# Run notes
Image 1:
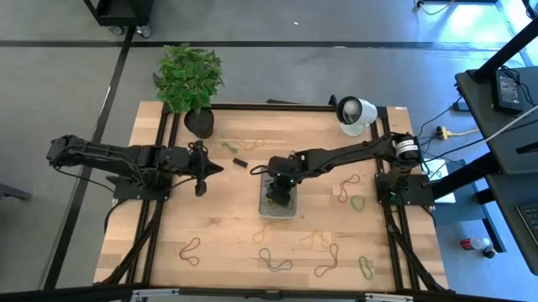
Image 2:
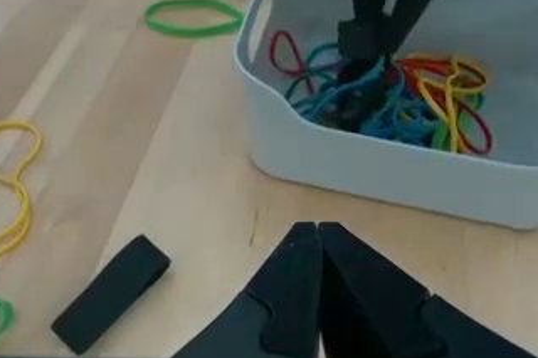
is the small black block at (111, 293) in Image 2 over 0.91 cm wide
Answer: yes
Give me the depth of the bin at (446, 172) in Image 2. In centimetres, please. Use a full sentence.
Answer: From where the picture was taken, the bin at (446, 172) in Image 2 is about 27 cm away.
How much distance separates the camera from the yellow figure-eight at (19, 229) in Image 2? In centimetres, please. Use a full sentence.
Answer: From the lens, the yellow figure-eight at (19, 229) in Image 2 is about 29 cm away.
